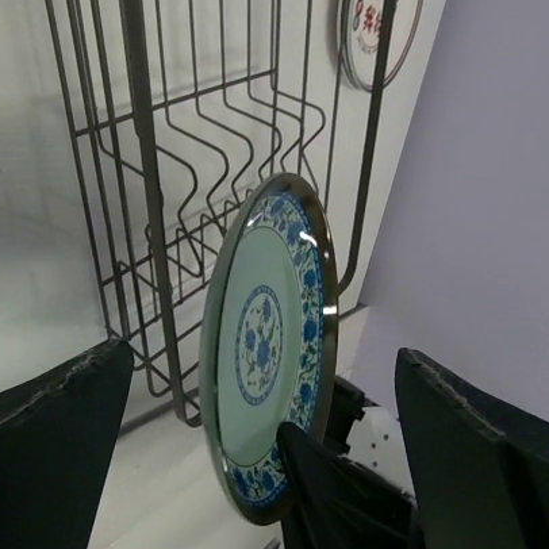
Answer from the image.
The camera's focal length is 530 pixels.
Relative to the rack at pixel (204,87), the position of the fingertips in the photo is lower.
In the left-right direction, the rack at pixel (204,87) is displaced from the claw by 56mm to the left.
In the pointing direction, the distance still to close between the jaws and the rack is 303mm.
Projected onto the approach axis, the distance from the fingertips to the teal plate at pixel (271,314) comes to 75mm.
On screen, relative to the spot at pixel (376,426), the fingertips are higher.
